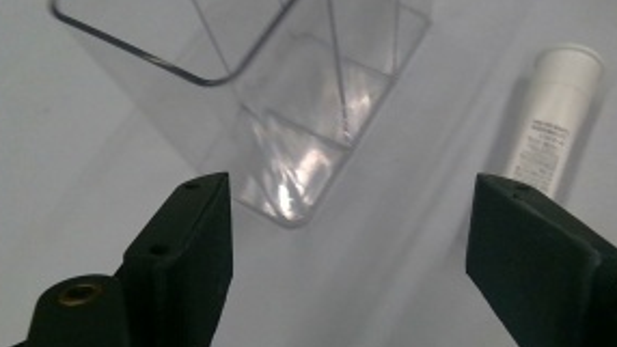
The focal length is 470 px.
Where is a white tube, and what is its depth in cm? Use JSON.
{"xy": [568, 67], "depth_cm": 18.1}
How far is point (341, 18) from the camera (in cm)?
13.5
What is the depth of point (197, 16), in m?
0.17
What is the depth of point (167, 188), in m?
0.21
